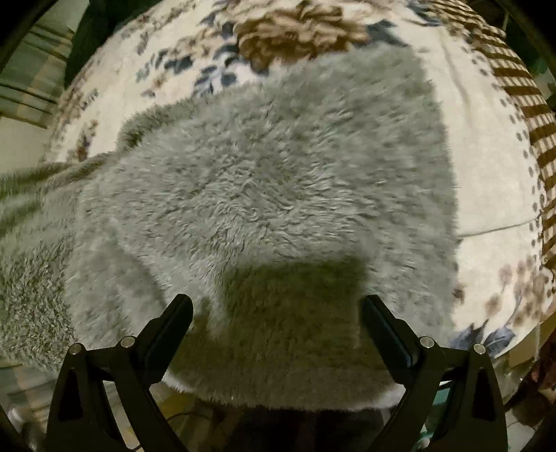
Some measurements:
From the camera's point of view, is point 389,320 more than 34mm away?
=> Yes.
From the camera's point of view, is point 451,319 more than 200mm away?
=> No.
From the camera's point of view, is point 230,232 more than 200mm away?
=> No.
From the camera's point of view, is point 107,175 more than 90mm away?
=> Yes.
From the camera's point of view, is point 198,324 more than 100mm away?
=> Yes.
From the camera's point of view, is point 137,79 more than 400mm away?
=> No.
